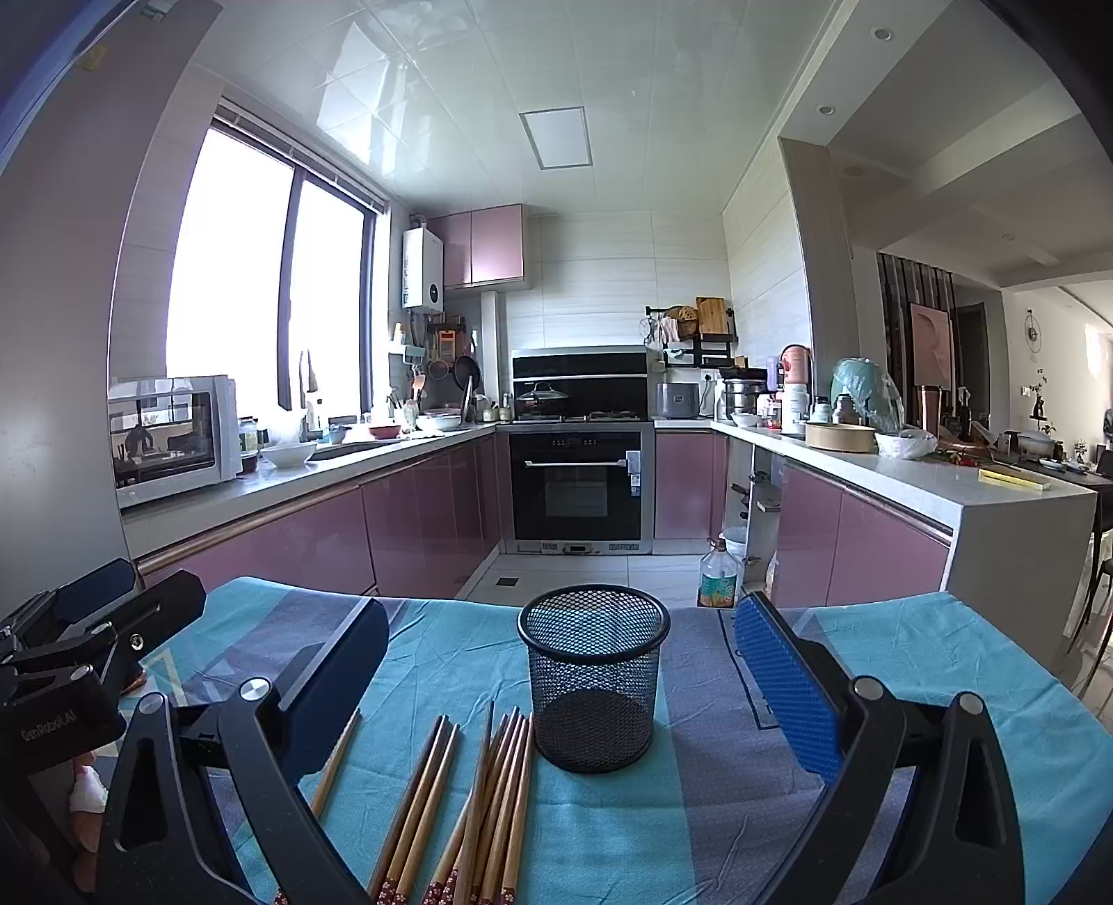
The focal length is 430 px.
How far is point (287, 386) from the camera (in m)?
1.581
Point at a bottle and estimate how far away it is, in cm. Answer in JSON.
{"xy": [721, 570], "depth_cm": 168.8}
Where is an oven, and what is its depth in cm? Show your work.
Location: (581, 482)
Endpoints: (511, 488), (652, 488)
Apparent size = 652 − 511 = 141 px
True size ≈ 80.4 cm
Depth = focal length × true size ÷ apparent size = 430 × 80.4 ÷ 141 = 245.2 cm
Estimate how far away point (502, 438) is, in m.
2.414
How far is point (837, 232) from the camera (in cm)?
135.1
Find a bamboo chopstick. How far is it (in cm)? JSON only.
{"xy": [423, 759], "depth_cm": 22.5}
